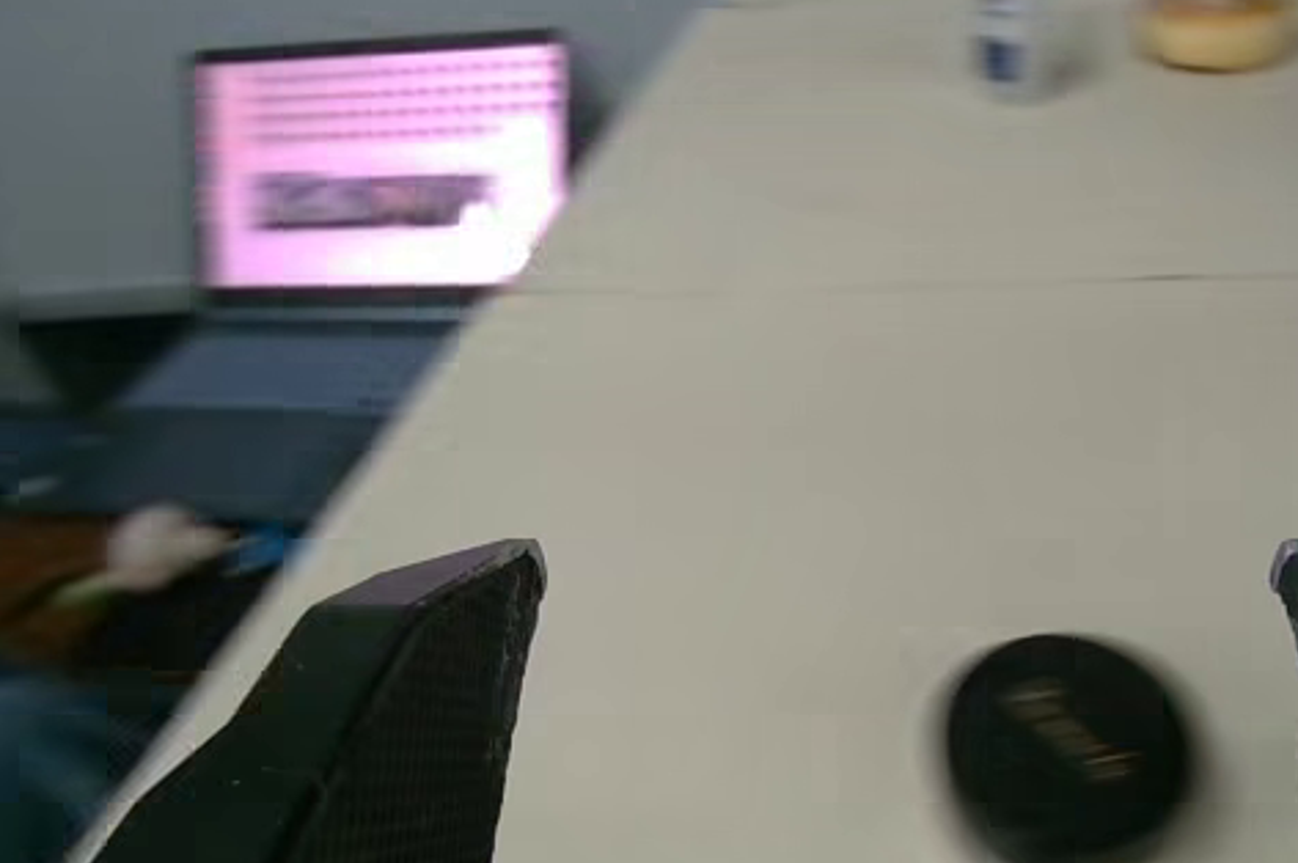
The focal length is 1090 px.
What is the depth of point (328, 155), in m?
0.898
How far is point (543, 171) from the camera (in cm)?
86.2
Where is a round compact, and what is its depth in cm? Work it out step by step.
Pixel: (1065, 735)
Edges: (948, 763), (1188, 787)
Apparent size = sqrt((1188 - 948)^2 + (787 - 763)^2) = 241 px
Real size ≈ 4.6 cm
Depth = focal length * real size / apparent size = 1090 * 4.6 / 241 = 20.8 cm
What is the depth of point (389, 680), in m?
0.069
